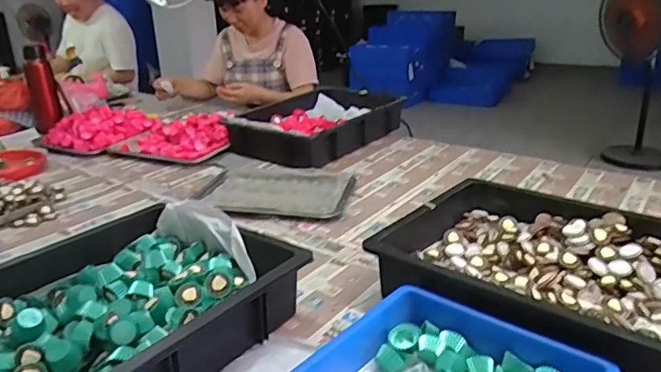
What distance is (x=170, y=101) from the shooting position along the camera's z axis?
196.0cm

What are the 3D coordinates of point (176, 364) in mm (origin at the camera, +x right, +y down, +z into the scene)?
(-151, 176, 506)

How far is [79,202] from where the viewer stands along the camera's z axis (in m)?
1.081

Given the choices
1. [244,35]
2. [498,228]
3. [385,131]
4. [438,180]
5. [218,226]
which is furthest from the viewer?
[244,35]

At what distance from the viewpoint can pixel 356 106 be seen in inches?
58.52

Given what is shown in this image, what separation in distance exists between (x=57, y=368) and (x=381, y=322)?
13.42 inches

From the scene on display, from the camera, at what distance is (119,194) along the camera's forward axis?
1.123 metres

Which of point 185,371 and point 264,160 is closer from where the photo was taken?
point 185,371

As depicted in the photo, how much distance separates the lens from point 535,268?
2.356 feet

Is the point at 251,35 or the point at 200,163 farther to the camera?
the point at 251,35

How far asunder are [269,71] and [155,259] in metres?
1.180

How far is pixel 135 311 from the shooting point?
0.580 metres

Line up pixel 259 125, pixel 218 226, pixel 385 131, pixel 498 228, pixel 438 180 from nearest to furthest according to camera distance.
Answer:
1. pixel 218 226
2. pixel 498 228
3. pixel 438 180
4. pixel 259 125
5. pixel 385 131

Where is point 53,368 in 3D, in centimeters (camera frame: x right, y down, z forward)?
(-27.7, 18.3, 51.4)

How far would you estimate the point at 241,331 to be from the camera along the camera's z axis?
57.7cm

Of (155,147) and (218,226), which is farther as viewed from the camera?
(155,147)

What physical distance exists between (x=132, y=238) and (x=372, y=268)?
1.179 feet

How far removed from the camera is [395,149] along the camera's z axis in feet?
4.192

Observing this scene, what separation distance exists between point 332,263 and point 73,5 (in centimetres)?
224.9

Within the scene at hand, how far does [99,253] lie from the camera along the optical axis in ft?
2.369

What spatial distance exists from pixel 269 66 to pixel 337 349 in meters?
1.362

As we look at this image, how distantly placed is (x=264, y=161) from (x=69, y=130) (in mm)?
598

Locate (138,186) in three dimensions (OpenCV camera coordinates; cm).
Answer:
(-42.8, 0.1, 114.5)
